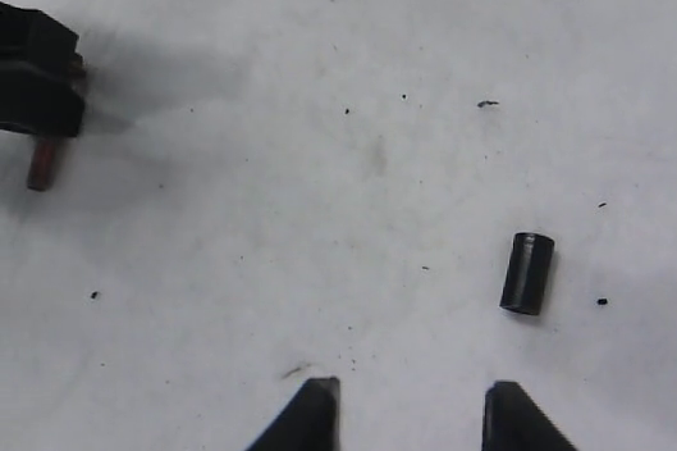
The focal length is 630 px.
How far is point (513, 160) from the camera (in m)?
0.30
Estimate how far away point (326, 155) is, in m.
0.32
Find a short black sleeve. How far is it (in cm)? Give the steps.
Pixel: (527, 273)
Edges: (519, 313), (536, 233)
Apparent size = √((536 − 519)² + (313 − 233)²) = 82 px
Actual size ≈ 3.6 cm
Distance = focal length × actual size / apparent size = 630 × 3.6 / 82 = 27.7 cm
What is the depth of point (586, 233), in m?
0.29
